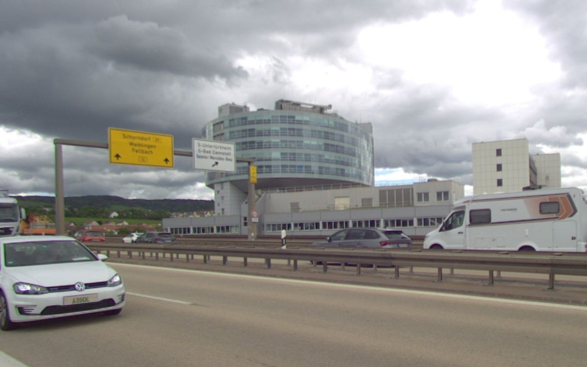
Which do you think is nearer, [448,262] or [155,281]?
[448,262]

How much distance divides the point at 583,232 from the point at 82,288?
14.3m

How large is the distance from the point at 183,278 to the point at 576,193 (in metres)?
12.6

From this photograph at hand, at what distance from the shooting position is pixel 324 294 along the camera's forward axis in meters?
10.5

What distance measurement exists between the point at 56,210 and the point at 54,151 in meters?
3.72

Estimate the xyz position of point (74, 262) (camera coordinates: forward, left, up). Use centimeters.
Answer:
(1031, 413, -149)

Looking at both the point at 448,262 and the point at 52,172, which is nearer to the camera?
the point at 448,262

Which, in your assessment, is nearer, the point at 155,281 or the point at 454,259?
the point at 454,259

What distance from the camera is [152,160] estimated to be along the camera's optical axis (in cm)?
3915

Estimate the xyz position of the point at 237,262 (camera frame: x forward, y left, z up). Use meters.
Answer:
(19.91, 2.07, -2.96)

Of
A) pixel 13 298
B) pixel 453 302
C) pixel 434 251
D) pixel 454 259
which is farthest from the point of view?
pixel 434 251

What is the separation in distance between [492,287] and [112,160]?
32.2 m

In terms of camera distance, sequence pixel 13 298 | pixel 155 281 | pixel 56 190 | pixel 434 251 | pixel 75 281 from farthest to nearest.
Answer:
pixel 56 190
pixel 155 281
pixel 434 251
pixel 75 281
pixel 13 298

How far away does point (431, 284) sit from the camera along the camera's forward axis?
10798 millimetres

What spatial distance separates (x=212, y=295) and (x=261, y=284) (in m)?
1.99

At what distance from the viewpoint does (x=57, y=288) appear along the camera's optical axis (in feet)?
32.0

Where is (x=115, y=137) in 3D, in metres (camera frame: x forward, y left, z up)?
(37.72, 12.07, 2.98)

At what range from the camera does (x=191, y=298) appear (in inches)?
429

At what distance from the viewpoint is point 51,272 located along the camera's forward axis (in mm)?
9783

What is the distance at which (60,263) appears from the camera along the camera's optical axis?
10348 mm

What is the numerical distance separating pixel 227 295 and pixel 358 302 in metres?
3.25

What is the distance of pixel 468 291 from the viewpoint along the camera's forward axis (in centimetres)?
984

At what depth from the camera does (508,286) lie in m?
9.94
